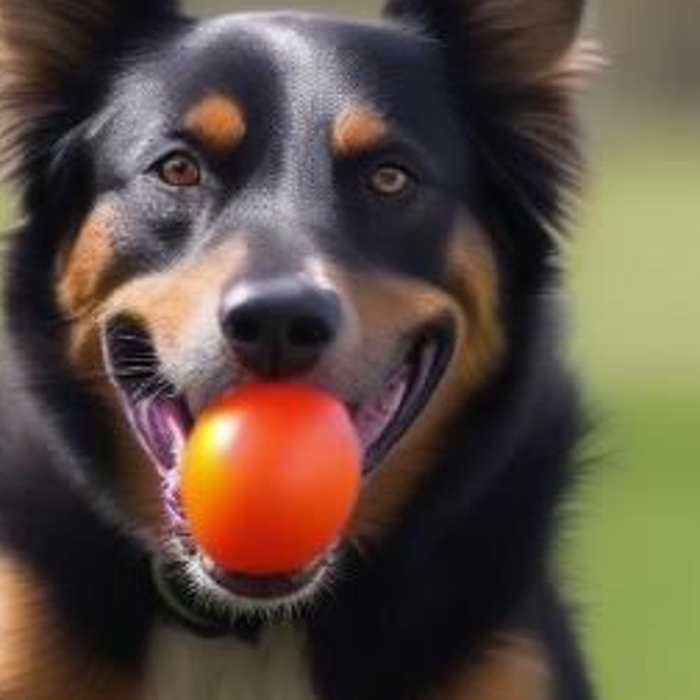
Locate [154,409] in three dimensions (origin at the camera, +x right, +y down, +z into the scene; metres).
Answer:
(-0.30, 0.09, 4.09)

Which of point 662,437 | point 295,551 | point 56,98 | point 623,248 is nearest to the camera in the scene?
point 295,551

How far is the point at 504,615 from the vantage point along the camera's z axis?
4317mm

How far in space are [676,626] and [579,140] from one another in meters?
7.07

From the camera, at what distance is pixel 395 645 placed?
422cm

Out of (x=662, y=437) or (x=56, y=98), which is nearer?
(x=56, y=98)

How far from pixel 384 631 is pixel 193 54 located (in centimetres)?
98

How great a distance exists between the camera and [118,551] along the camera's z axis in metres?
4.27

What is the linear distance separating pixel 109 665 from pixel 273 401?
65 centimetres

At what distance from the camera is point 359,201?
4119 mm

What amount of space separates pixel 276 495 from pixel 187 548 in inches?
12.8

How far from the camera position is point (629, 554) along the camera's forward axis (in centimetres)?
1331

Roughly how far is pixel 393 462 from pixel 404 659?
0.32m

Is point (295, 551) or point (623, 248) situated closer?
point (295, 551)

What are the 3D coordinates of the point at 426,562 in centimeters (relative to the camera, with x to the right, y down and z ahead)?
(13, 35, 432)

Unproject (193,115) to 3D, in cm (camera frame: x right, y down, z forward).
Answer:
(-25, -37, 418)

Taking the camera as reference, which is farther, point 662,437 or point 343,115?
point 662,437

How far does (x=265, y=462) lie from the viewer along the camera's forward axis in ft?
12.2

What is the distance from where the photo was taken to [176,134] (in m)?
4.19

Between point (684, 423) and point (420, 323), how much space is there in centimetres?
1442

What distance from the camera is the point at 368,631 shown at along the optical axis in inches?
166

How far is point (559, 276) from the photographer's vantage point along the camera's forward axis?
4.54m

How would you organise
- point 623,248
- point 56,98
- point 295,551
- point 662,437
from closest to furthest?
point 295,551 → point 56,98 → point 662,437 → point 623,248
